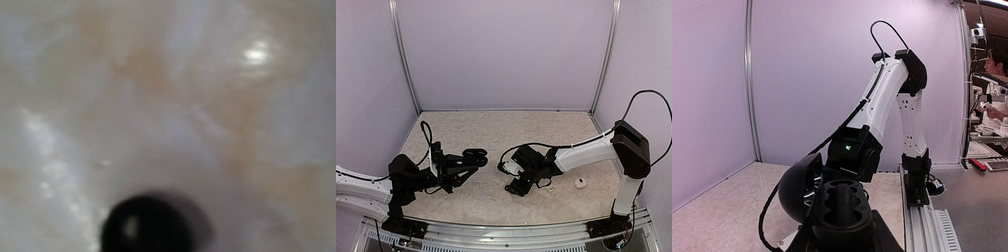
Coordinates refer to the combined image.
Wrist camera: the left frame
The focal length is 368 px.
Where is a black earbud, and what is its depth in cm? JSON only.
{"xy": [147, 235], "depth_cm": 8.9}
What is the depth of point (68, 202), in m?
0.098
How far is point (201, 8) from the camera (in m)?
0.100
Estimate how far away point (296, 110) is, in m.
0.097
